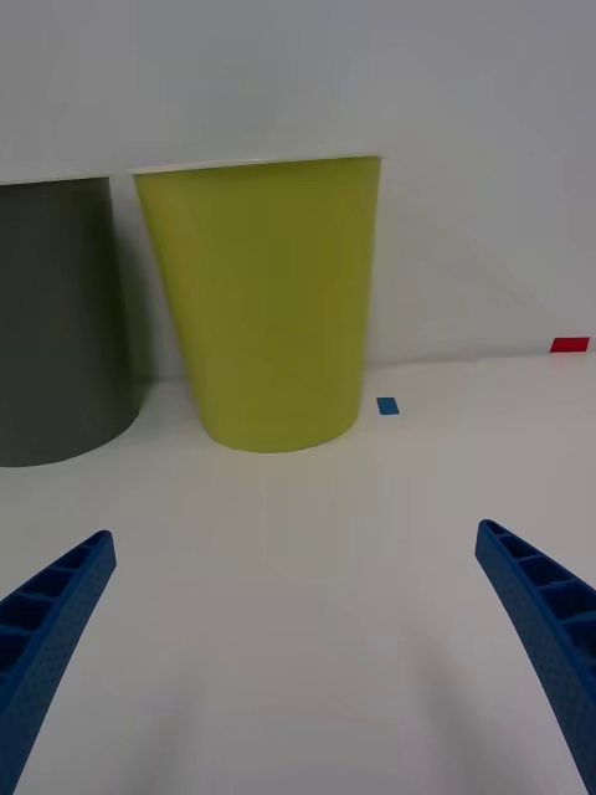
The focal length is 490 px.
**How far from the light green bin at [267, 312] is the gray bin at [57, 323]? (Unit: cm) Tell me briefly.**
Around 17.1 cm.

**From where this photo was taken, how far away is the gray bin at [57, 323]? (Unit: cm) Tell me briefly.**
Estimated at 38.6 cm.

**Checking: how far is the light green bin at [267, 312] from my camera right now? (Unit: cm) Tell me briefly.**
Roughly 36.0 cm from the viewpoint.

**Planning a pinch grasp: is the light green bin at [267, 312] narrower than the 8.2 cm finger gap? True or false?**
False.

